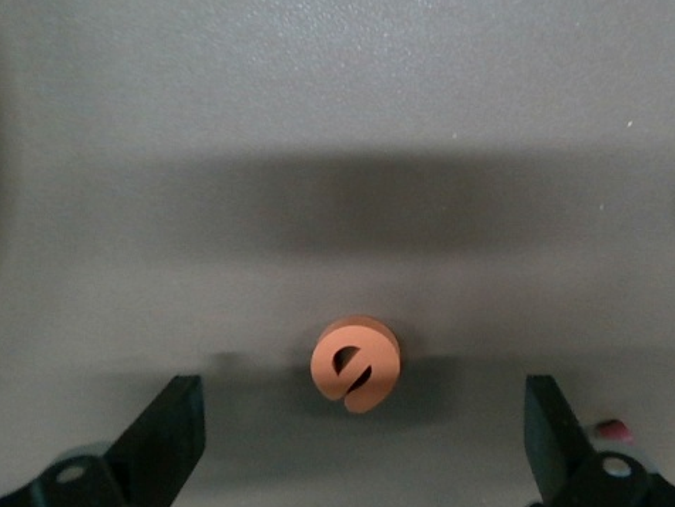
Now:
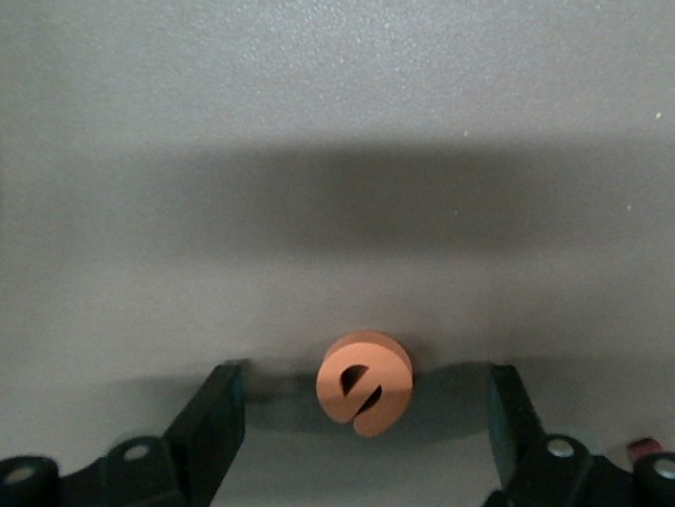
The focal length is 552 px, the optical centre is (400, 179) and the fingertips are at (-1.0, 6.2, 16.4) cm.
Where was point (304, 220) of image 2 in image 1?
[303, 212]
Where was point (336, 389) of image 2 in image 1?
[329, 368]
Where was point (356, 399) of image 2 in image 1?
[348, 378]
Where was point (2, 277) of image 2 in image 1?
[14, 261]
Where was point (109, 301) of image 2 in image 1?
[117, 285]
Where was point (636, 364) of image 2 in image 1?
[605, 351]
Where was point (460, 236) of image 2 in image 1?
[447, 231]
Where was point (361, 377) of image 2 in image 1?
[353, 357]
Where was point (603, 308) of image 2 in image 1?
[577, 300]
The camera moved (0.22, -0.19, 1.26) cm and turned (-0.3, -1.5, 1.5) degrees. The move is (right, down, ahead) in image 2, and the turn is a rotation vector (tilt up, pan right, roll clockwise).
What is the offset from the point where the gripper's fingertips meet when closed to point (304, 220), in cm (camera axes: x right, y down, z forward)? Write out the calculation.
Match in image 1: (303, 212)
Lens distortion: small
Without the rotation = (303, 212) rotated by (0.3, 1.5, -1.5) degrees = (319, 211)
Parallax in x = 319 - 304 = 15 px
Pixels from centre = 319 - 400 = -81 px
Depth = (focal length × move right - pixels from centre × move ahead) / parallax = (552 × 0.22 - (-81) × 1.26) / 15 = (121.44 - (-102.06)) / 15 = 223.5 / 15 = 14.9 cm
Right of the camera = (x - centre x) × depth / focal length = (304 - 400) × 14.9 / 552 = -2.6 cm
Down from the camera = (y - centre y) × depth / focal length = (220 - 179) × 14.9 / 552 = 1.1 cm
From the fingertips = (right, down, depth) - fingertips = (-2.6, 1.1, 14.9) - (-1.0, 6.2, 16.4) = (-1.6, -5.1, -1.5) cm
If I closed now, would that point be between the fingertips? no
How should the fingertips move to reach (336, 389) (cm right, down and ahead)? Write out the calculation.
Match in image 1: (329, 368)
Lens distortion: small
Without the rotation = (329, 368) rotated by (0.3, 1.5, -1.5) degrees = (349, 366)
Parallax in y = 366 - 389 = -23 px
Pixels from centre = 366 - 179 = 187 px
Depth = (focal length × move down - pixels from centre × move ahead) / parallax = (552 × (-0.19) - 187 × 1.26) / (-23) = (-104.88 - 235.62) / (-23) = -340.5 / (-23) = 14.8 cm
Right of the camera = (x - centre x) × depth / focal length = (336 - 400) × 14.8 / 552 = -1.7 cm
Down from the camera = (y - centre y) × depth / focal length = (389 - 179) × 14.8 / 552 = 5.6 cm
From the fingertips = (right, down, depth) - fingertips = (-1.7, 5.6, 14.8) - (-1.0, 6.2, 16.4) = (-0.7, -0.6, -1.6) cm
If I closed now, would that point be between the fingertips? yes
